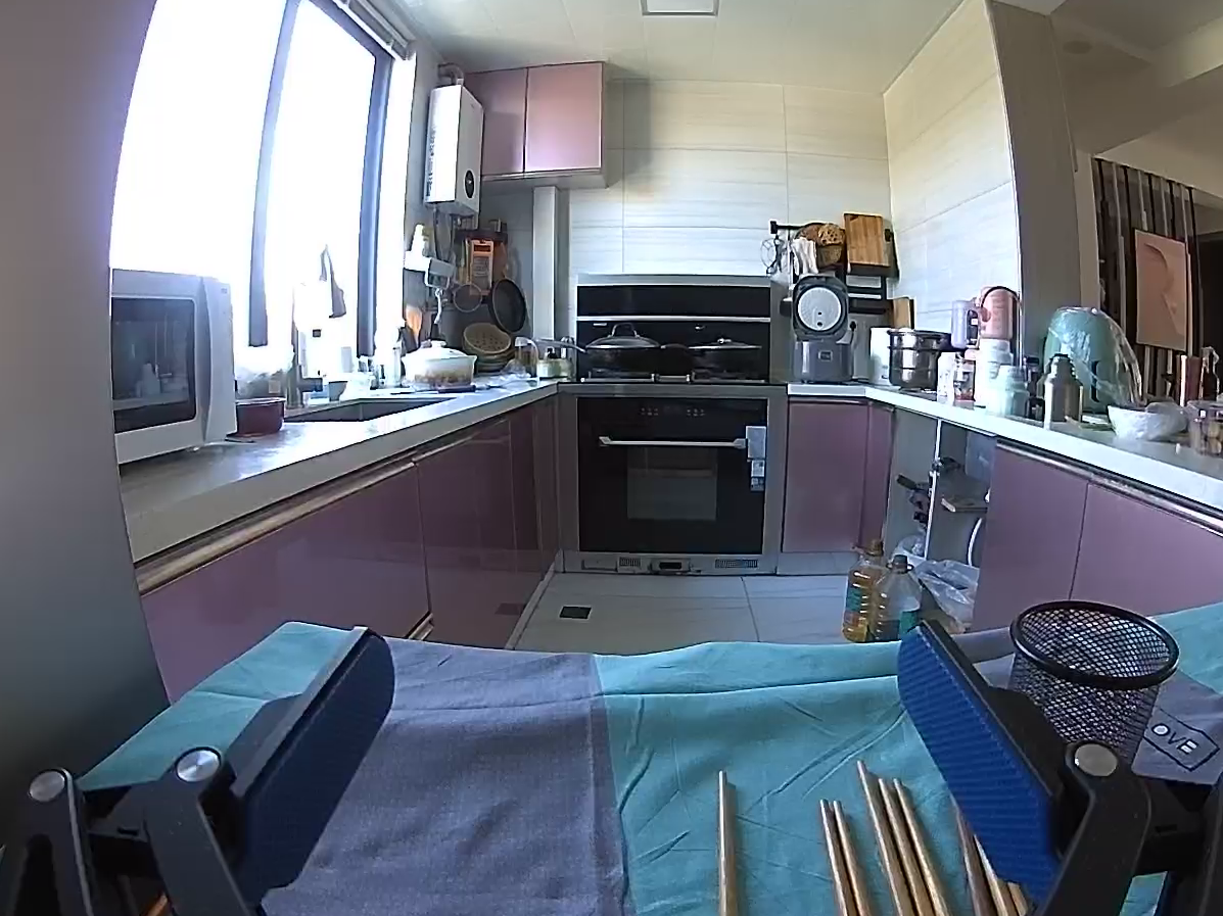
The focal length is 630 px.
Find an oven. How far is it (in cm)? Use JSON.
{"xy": [679, 472], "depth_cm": 244.6}
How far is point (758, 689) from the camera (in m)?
0.344
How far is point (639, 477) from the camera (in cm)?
245.8
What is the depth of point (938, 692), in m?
0.086
